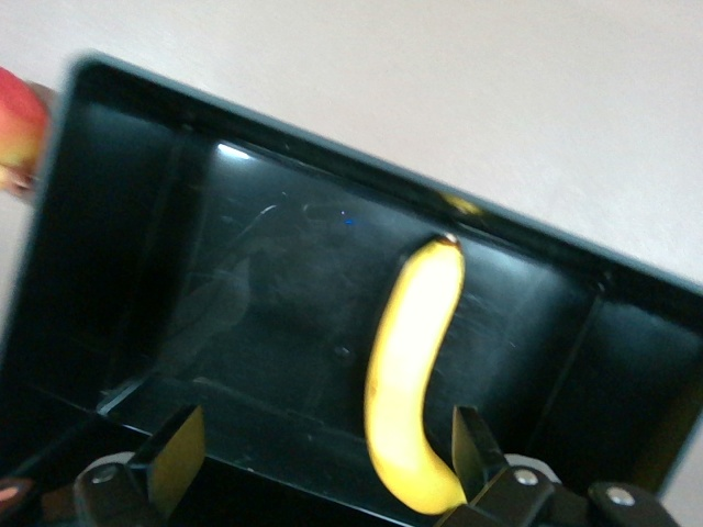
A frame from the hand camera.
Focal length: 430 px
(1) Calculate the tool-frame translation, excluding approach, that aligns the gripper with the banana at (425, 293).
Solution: 5.1 cm to the right; 4.0 cm up
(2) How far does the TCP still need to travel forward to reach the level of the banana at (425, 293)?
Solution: 8.8 cm
